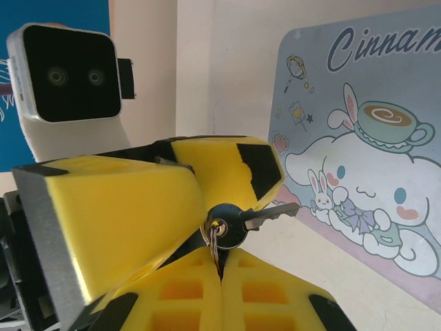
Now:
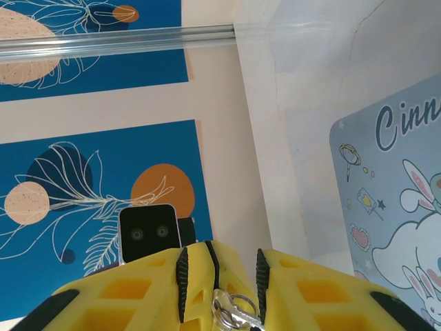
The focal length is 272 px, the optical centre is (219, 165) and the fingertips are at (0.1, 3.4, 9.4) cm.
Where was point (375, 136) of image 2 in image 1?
[327, 55]
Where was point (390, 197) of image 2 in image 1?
[320, 113]
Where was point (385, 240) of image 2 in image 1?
[302, 148]
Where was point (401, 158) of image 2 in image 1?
[344, 81]
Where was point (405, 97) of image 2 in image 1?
[371, 24]
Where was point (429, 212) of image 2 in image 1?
[348, 130]
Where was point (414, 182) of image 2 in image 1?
[346, 104]
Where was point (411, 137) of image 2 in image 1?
[360, 64]
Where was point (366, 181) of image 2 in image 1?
[304, 96]
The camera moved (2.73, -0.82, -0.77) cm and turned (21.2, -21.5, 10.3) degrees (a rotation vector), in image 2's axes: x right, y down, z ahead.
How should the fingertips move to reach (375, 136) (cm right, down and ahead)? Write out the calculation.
Same point in image 1: (327, 55)
Lens distortion: small
Without the rotation = (327, 55) rotated by (-21.2, 21.5, -10.3) degrees = (436, 120)
Shift in x = 436 - 375 = 61 px
Pixels from centre = 436 - 219 = 217 px
Depth = (focal length · move right - pixels from centre · move ahead) / shift = (272 · 2.73 - 217 · (-0.77)) / 61 = (742.56 - (-167.09)) / 61 = 909.65 / 61 = 14.9 cm
Right of the camera ≈ 8.7 cm
Down from the camera ≈ -1.6 cm
Offset = (right, down, depth) - fingertips = (8.7, -1.6, 14.9) - (0.1, 3.4, 9.4) = (8.6, -5.0, 5.5) cm
Between the fingers? no
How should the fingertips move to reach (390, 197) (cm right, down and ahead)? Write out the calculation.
Same point in image 1: (320, 113)
Lens distortion: small
Without the rotation = (320, 113) rotated by (-21.2, 21.5, -10.3) degrees = (455, 183)
Shift in x = 455 - 390 = 65 px
Pixels from centre = 455 - 219 = 236 px
Depth = (focal length · move right - pixels from centre · move ahead) / shift = (272 · 2.73 - 236 · (-0.77)) / 65 = (742.56 - (-181.72)) / 65 = 924.28 / 65 = 14.2 cm
Right of the camera ≈ 9.1 cm
Down from the camera ≈ 1.7 cm
Offset = (right, down, depth) - fingertips = (9.1, 1.7, 14.2) - (0.1, 3.4, 9.4) = (9.0, -1.7, 4.8) cm
Between the fingers? no
